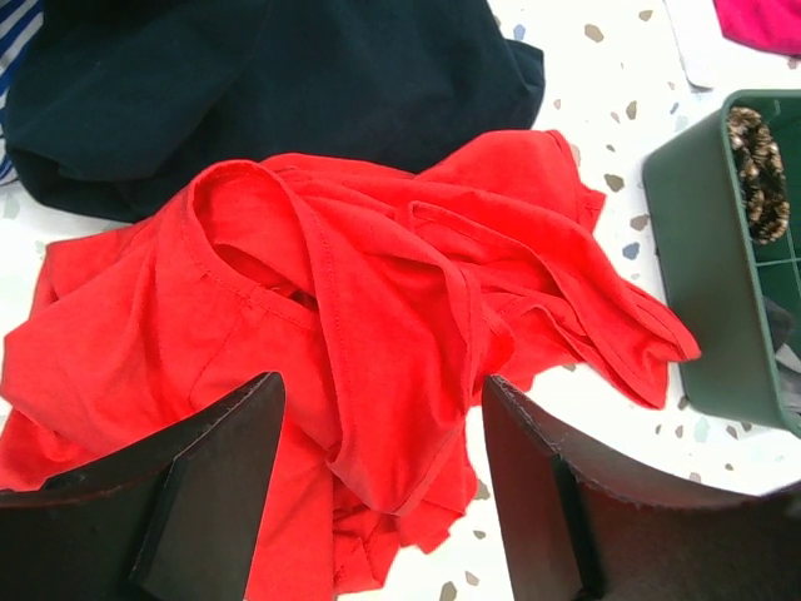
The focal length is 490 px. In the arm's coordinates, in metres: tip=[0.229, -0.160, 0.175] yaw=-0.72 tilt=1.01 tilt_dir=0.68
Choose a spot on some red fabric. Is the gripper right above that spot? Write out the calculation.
Red fabric: at (384, 287)
Going straight down, the gripper lands at: (340, 380)
Offset right in the picture ≈ 0.020 m
Offset up in the picture ≈ 0.045 m
Picture right, in the arm's axes = (cos(yaw), sin(yaw)) = (cos(-0.72), sin(-0.72)) = (0.752, -0.659)
Picture up, in the arm's axes = (-sin(yaw), cos(yaw)) = (0.659, 0.752)
Move = offset right · picture right + offset up · picture up = 0.020 · (0.752, -0.659) + 0.045 · (0.659, 0.752) = (0.045, 0.021) m
Goal = tip + move = (0.229, -0.160) + (0.045, 0.021) = (0.274, -0.139) m
Distance to move = √(0.045² + 0.021²) = 0.050 m
Lined up (within 0.02 m)? 0.050 ≥ 0.02, so no
